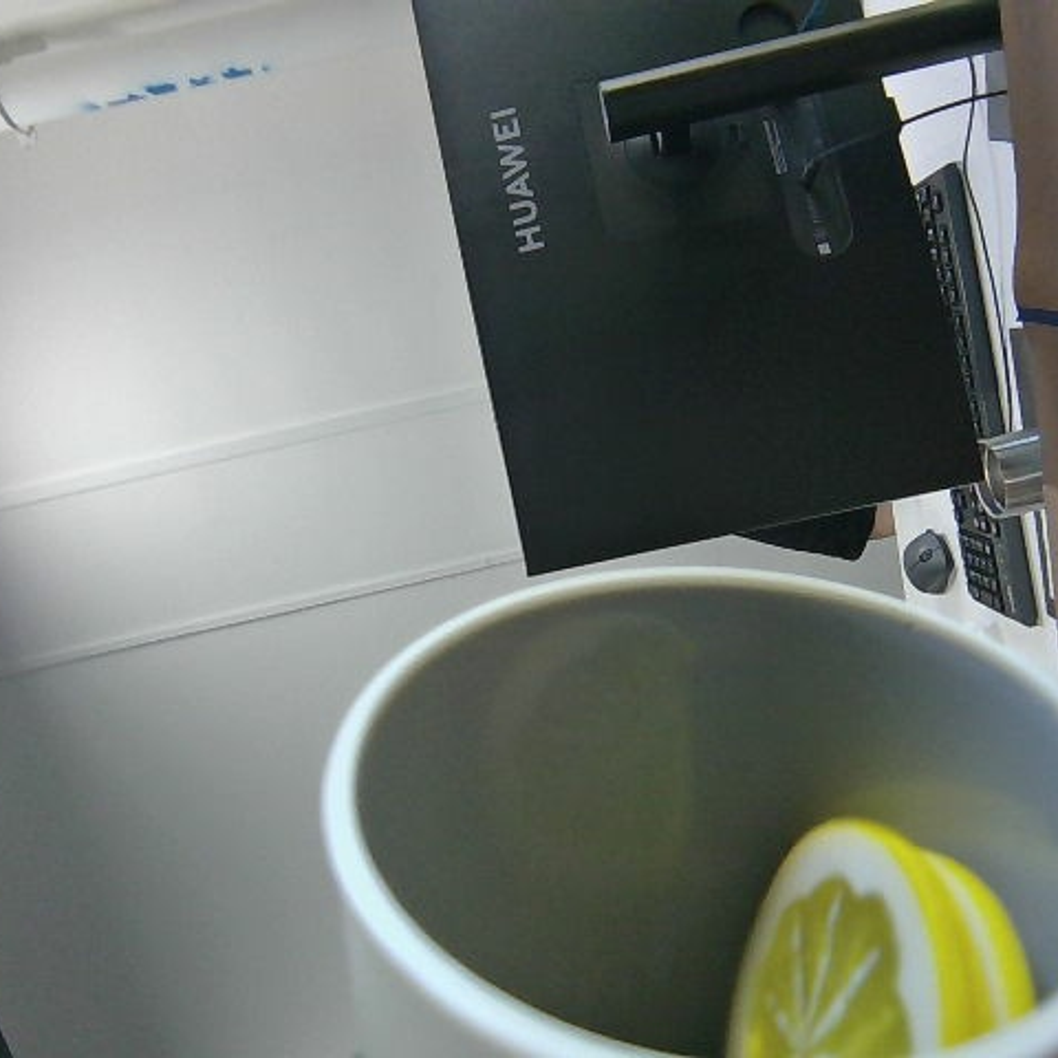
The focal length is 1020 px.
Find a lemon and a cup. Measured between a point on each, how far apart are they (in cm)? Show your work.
Lemon: at (882, 953), depth ~ 13.8 cm
Cup: at (574, 781), depth ~ 14.4 cm
Gap in the image plane ~ 4.7 cm
Depth gap = 14.4 - 13.8 = 0.6 cm
Distance = sqrt(gap in the image plane**2 + depth gap**2) = sqrt(4.7**2 + 0.6**2) = 4.7 cm
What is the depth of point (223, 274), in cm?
256.5
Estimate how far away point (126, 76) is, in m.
2.015
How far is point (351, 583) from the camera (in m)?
2.710
